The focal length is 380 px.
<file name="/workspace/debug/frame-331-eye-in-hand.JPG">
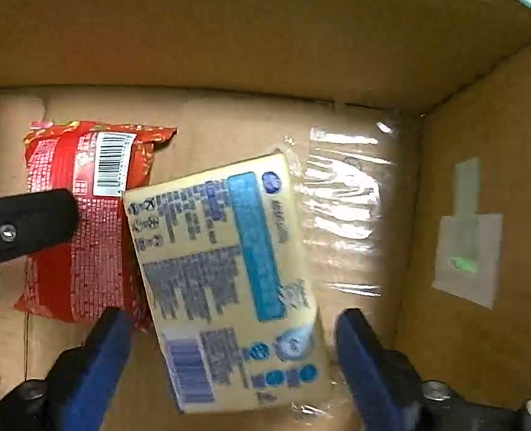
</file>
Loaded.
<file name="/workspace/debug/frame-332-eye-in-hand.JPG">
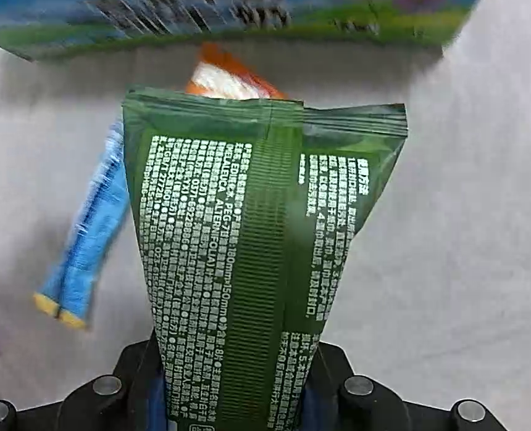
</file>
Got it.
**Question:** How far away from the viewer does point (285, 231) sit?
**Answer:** 6.8 centimetres

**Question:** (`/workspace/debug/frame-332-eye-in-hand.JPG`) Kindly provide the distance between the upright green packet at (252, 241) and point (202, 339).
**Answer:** 2.3 centimetres

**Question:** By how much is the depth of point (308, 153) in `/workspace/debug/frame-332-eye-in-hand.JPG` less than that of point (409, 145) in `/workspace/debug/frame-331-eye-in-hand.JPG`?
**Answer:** 10.5 centimetres

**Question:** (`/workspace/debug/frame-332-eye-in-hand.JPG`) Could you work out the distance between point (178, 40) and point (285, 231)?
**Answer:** 21.0 centimetres

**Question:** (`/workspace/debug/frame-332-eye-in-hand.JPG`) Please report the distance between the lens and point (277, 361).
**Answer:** 7.3 centimetres

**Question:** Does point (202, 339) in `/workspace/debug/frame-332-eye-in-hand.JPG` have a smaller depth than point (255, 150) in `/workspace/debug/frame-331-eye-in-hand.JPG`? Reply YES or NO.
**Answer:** YES

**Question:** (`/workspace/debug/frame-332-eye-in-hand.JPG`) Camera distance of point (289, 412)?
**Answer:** 7.7 centimetres

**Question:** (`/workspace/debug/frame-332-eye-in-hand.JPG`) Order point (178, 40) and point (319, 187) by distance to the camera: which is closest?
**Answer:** Point (319, 187)

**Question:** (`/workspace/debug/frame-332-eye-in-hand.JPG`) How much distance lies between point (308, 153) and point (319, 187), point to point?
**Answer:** 0.7 centimetres

